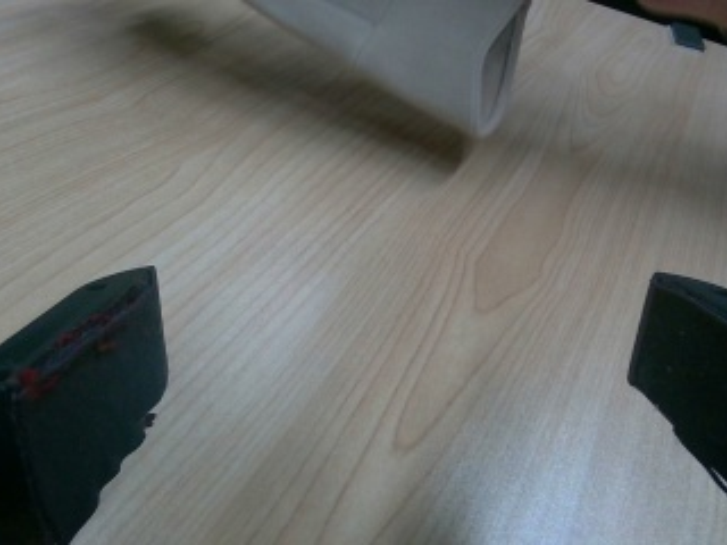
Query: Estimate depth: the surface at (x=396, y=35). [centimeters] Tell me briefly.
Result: 19.7 centimetres.
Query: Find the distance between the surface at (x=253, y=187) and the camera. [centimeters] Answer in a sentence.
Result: The depth is 19.7 centimetres.
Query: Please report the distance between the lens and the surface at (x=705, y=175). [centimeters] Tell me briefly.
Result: About 25.1 centimetres.
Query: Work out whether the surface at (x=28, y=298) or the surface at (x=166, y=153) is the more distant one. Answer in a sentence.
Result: The surface at (x=166, y=153) is farther.
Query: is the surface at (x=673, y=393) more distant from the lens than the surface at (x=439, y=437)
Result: No.
